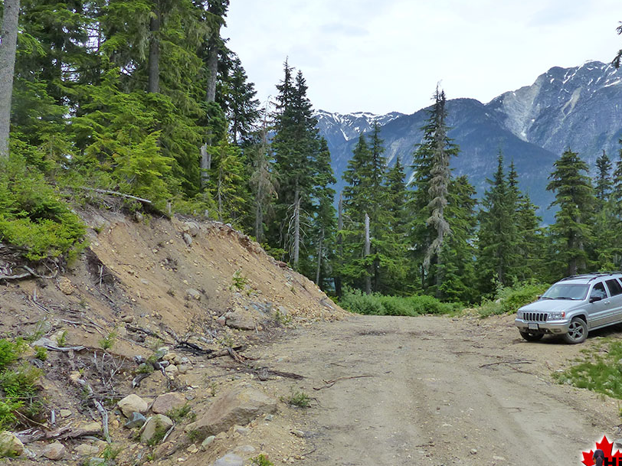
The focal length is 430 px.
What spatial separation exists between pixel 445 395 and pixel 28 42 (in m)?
16.7

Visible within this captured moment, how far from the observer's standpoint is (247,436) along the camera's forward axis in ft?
17.5

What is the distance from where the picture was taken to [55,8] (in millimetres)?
19571

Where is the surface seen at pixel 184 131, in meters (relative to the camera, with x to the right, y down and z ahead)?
(-5.61, -4.57, 19.71)

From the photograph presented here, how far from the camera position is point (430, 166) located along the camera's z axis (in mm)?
32001

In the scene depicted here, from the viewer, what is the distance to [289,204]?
109 ft

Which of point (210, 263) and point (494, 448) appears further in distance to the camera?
point (210, 263)

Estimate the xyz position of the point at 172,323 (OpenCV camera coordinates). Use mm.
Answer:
(-3427, 2268, 11033)

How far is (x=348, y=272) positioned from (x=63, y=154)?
2159 centimetres

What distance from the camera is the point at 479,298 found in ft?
101

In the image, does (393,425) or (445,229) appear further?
(445,229)

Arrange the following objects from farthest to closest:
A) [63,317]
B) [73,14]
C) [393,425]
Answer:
1. [73,14]
2. [63,317]
3. [393,425]

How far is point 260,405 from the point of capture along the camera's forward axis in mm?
6092

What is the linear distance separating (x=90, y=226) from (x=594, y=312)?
14.1 meters

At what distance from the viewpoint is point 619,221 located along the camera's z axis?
32963 millimetres

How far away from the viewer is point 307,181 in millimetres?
32463

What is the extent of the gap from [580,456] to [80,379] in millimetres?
7232

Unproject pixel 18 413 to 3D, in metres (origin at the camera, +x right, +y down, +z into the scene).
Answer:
(-3.76, 2.35, 5.89)

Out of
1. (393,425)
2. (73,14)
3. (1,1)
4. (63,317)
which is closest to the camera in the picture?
(393,425)

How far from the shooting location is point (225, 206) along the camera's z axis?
24861 mm

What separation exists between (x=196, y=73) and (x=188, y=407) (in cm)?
1739

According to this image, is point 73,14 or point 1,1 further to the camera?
point 73,14

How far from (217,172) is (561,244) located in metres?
24.2
